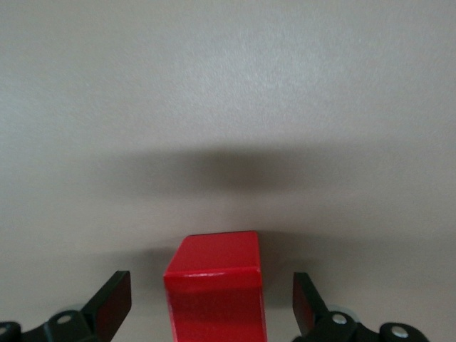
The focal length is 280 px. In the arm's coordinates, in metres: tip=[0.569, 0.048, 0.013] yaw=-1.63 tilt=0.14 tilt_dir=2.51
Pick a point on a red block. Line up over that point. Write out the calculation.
Red block: at (212, 274)
Where the gripper would land: (212, 278)
Error right in the image ≈ 0.004 m
Error up in the image ≈ 0.018 m
Image right, in the arm's axes = (cos(yaw), sin(yaw)) = (cos(-1.63), sin(-1.63)) = (-0.059, -0.998)
Image up, in the arm's axes = (-sin(yaw), cos(yaw)) = (0.998, -0.059)
Move = error right * image right + error up * image up = 0.004 * (-0.059, -0.998) + 0.018 * (0.998, -0.059) = (0.018, -0.005) m
Goal = tip + move = (0.569, 0.048) + (0.018, -0.005) = (0.587, 0.043) m
Length of the move = sqrt(0.018^2 + (-0.005)^2) = 0.019 m
Lined up already (within 0.02 m)? 0.019 < 0.02, so yes
